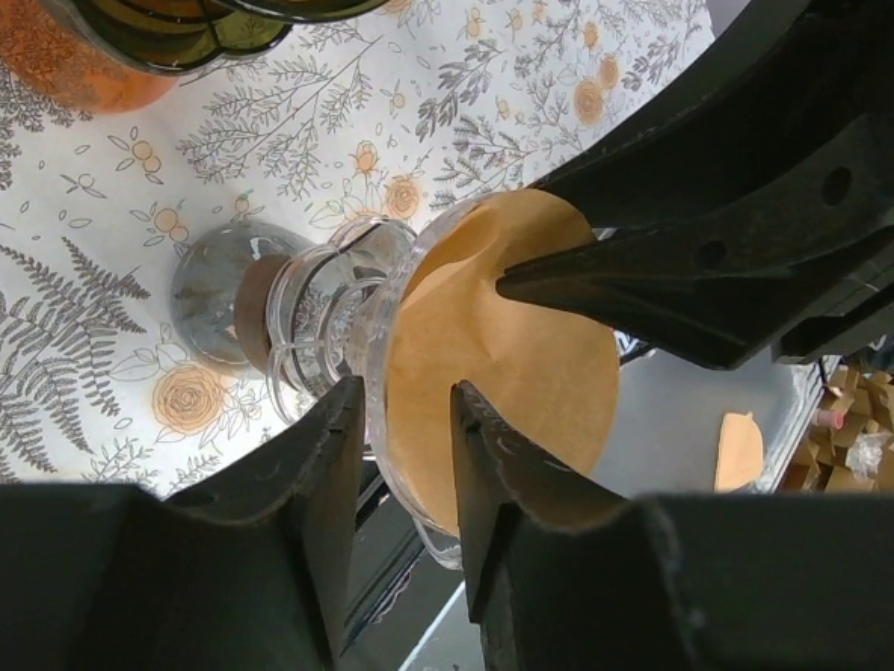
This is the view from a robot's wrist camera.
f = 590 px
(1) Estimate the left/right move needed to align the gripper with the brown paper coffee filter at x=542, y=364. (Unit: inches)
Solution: 2in right, approximately.
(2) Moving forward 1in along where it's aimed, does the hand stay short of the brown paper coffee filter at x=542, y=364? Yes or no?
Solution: yes
